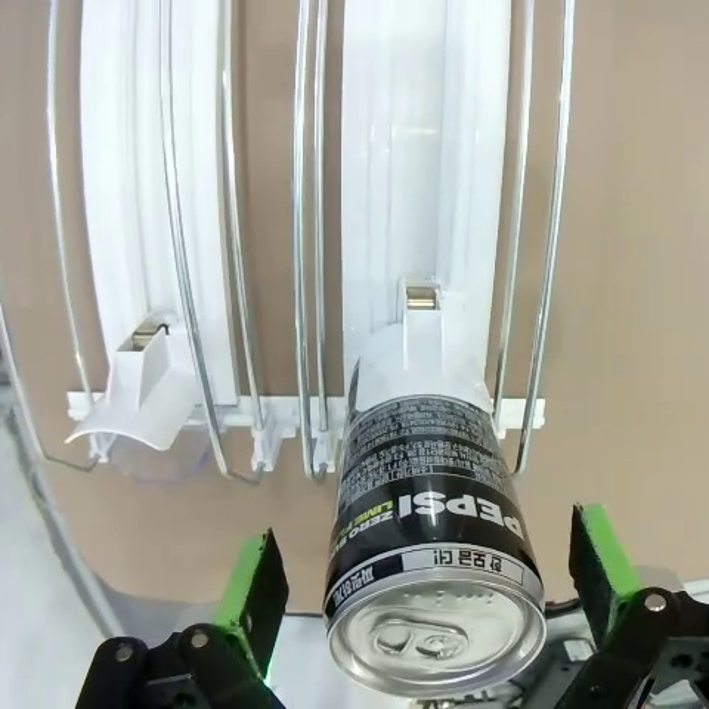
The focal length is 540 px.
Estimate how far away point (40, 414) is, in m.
0.257
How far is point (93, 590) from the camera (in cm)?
151.5
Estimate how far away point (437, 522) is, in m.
0.119
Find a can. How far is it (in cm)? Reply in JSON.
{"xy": [435, 594], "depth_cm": 10.2}
